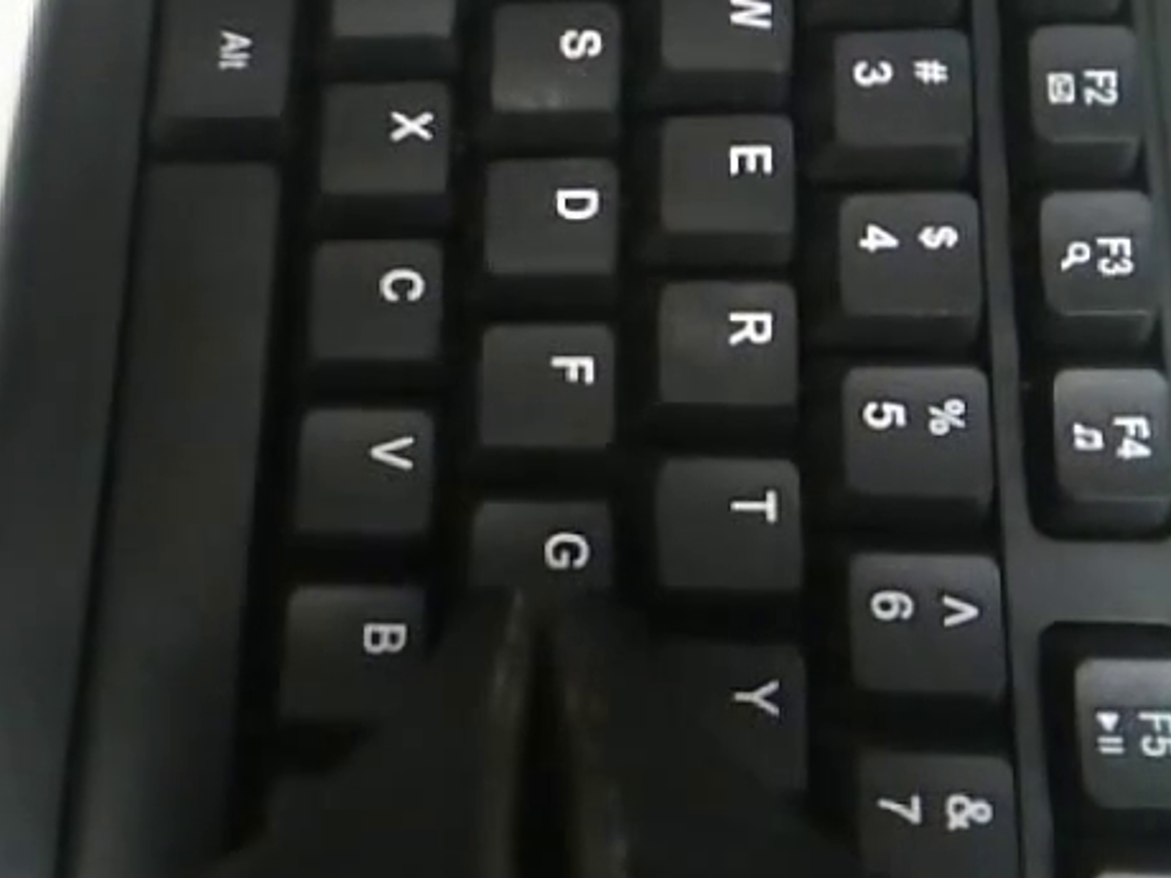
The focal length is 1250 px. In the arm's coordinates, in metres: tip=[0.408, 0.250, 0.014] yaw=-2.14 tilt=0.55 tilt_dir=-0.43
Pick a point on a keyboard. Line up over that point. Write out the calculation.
Keyboard: at (724, 232)
Spot straight below the gripper: (542, 738)
Gap right in the image ≈ 0.019 m
Gap up in the image ≈ 0.052 m
Image right, in the arm's axes = (cos(yaw), sin(yaw)) = (cos(-2.14), sin(-2.14)) = (-0.539, -0.842)
Image up, in the arm's axes = (-sin(yaw), cos(yaw)) = (0.842, -0.539)
Move = gap right × image right + gap up × image up = 0.019 × (-0.539, -0.842) + 0.052 × (0.842, -0.539) = (0.034, -0.044) m
Target = tip + move = (0.408, 0.250) + (0.034, -0.044) = (0.442, 0.206) m
Length of the move = √(0.034² + (-0.044)²) = 0.056 m
Lined up before the move (within 0.02 m)? 0.056 ≥ 0.02, so no
